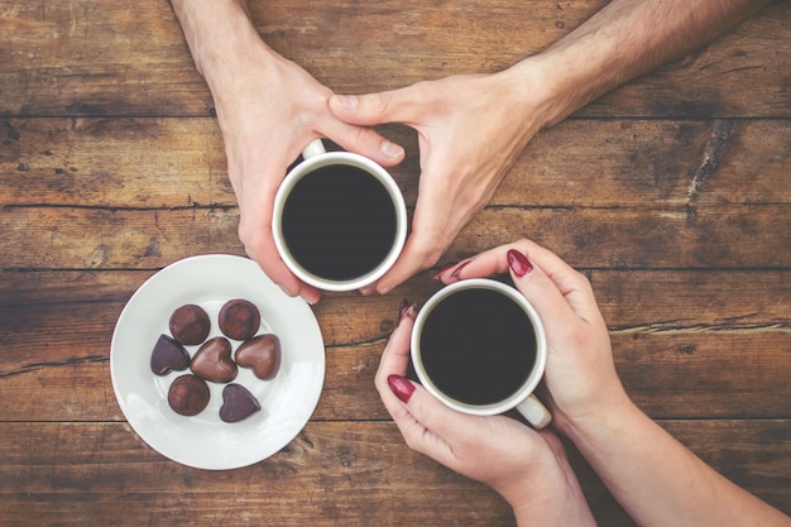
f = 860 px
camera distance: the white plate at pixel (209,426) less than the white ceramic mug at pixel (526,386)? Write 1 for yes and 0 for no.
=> 0
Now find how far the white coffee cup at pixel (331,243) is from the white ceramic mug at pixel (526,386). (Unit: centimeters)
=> 15.4 centimeters
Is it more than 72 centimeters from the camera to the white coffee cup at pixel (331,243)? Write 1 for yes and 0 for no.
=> 0
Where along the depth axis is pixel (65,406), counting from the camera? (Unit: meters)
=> 0.662 meters
